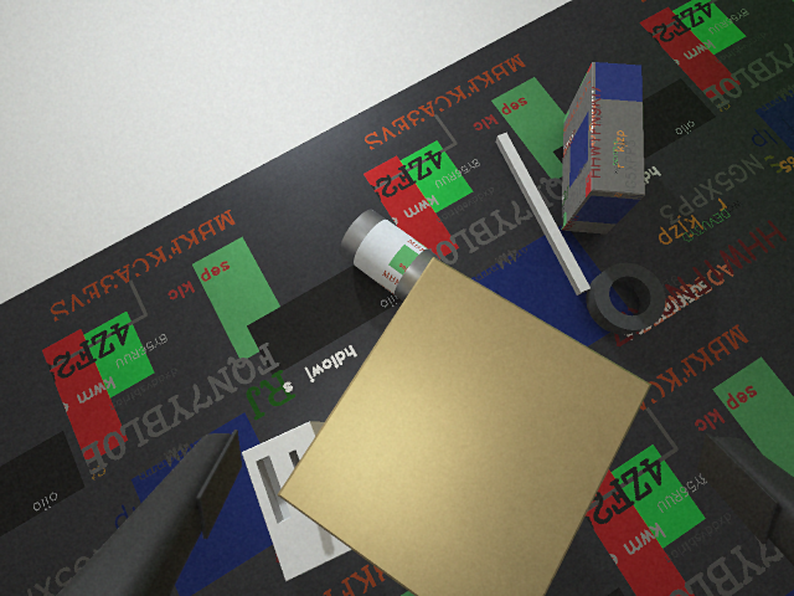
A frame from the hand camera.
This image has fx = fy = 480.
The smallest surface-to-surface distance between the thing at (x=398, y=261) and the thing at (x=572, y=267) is 0.09 m.
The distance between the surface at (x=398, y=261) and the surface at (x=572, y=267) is 0.15 m.
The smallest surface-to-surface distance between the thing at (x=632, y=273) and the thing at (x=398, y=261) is 0.10 m.
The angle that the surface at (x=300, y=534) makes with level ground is 0 deg.
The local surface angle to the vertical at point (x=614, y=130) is 90 deg.
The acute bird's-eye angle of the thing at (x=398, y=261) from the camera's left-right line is 38 deg.
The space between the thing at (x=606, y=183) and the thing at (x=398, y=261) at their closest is 0.10 m.
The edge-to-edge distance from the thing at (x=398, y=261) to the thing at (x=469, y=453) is 0.03 m.
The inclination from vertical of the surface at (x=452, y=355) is 90 deg.
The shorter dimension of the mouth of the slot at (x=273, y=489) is 0.01 m.
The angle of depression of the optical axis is 75 deg.
